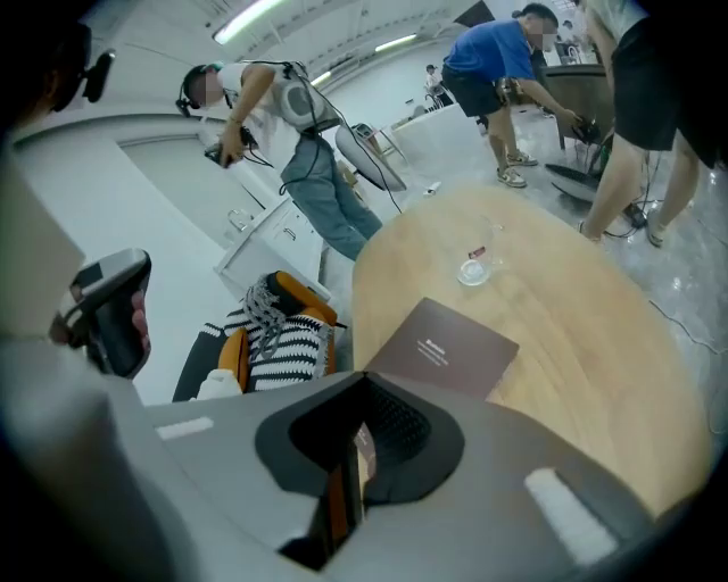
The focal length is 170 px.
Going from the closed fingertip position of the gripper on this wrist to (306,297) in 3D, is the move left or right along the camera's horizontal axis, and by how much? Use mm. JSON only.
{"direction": "left", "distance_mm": 273}

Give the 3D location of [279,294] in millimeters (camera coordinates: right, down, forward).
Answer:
(-373, 24, 673)

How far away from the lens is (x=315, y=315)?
2.359 feet

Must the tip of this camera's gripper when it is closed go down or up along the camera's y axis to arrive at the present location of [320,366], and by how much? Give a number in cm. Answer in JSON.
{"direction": "down", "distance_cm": 21.9}

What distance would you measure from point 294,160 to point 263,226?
61.1cm

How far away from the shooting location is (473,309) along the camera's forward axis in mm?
245

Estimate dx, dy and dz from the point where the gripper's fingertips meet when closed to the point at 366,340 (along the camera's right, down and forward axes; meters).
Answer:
(0.002, 0.049, 0.230)

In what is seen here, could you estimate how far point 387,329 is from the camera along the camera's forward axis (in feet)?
1.064

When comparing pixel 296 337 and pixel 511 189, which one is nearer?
pixel 296 337

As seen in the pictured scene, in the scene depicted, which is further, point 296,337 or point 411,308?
point 296,337

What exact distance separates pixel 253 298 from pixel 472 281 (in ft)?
2.606

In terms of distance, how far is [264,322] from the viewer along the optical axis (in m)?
0.742

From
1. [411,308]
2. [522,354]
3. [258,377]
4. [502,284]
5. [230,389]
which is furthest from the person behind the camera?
[258,377]

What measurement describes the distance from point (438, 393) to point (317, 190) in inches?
30.59

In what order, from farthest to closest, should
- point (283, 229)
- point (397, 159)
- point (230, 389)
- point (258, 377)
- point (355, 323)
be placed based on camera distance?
point (397, 159) > point (283, 229) > point (258, 377) > point (230, 389) > point (355, 323)

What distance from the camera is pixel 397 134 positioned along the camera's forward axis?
2.215 m

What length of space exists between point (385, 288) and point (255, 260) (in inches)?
40.05

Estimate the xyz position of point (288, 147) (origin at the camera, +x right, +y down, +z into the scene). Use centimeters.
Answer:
(-30.4, -53.6, 50.9)

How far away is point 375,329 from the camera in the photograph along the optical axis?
34.1cm

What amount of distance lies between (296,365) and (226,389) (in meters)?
0.301

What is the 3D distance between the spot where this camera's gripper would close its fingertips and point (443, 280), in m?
0.260

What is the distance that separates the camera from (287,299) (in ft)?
2.270

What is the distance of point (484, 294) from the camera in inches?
9.69

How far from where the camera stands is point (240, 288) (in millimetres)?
1122

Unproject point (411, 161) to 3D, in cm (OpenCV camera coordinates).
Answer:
(66.6, -202.0, 234.7)

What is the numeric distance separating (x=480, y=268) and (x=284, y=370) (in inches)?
25.14

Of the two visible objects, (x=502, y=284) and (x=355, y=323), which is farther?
(x=355, y=323)
